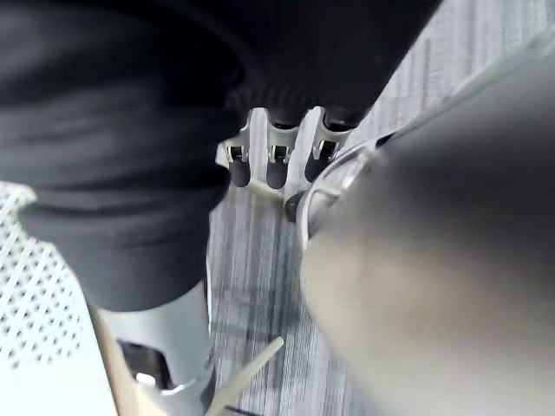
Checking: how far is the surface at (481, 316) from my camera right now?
2.9 inches
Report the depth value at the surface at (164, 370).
2.6 inches
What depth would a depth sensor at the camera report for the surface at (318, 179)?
7.0 inches
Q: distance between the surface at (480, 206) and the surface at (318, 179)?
4.1 inches
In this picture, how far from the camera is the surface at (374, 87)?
3.1 inches
